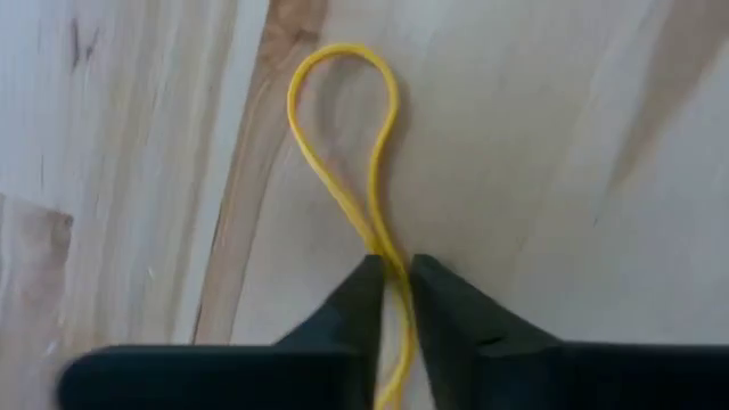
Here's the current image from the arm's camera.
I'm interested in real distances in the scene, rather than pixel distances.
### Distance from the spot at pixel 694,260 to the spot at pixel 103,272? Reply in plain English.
Measured point to point, the spot at pixel 103,272 and the spot at pixel 694,260 are 16.8cm apart.

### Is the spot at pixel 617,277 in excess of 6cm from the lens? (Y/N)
Y

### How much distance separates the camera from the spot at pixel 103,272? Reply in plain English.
The estimated depth of the spot at pixel 103,272 from the camera is 11.1cm.

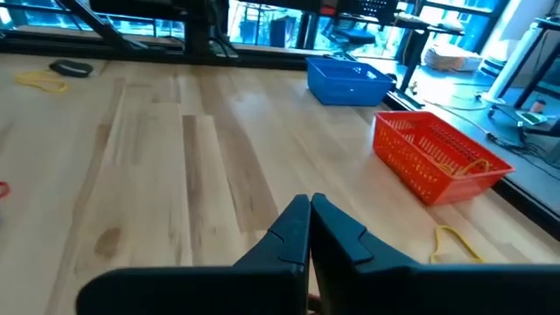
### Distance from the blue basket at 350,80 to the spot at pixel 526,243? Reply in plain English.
Measured point to point, the spot at pixel 526,243 and the blue basket at 350,80 are 34.5cm apart.

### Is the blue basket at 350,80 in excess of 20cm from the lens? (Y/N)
Y

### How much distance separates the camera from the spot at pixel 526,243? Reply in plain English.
The estimated depth of the spot at pixel 526,243 from the camera is 32.2cm.

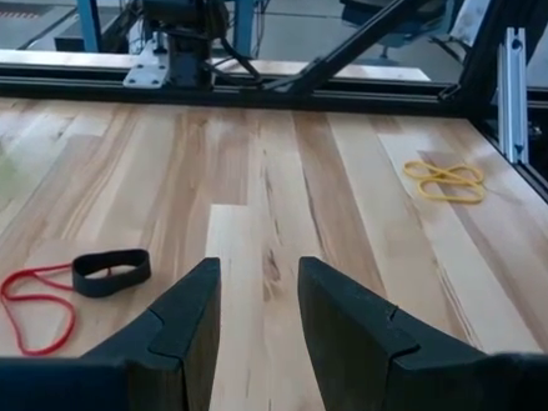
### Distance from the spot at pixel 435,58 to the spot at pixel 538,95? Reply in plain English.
Measured point to point, the spot at pixel 538,95 and the spot at pixel 435,58 are 332.4cm apart.

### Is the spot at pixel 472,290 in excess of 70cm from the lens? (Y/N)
N

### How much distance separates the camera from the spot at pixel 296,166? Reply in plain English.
The estimated depth of the spot at pixel 296,166 from the camera is 42.0cm.

